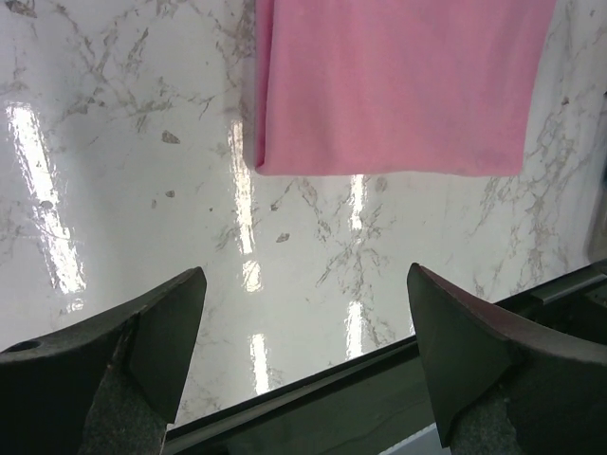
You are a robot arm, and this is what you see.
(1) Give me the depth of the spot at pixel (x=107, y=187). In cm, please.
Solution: Roughly 21.1 cm.
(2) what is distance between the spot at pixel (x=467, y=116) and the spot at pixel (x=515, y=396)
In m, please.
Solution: Straight line: 0.279 m.
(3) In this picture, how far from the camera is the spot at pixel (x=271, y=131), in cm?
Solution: Looks like 23.1 cm.
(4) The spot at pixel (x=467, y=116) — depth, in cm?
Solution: 30.4 cm or so.
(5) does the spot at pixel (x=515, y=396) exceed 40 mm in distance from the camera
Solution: Yep
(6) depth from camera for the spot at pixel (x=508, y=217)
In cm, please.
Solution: Maybe 40.2 cm.
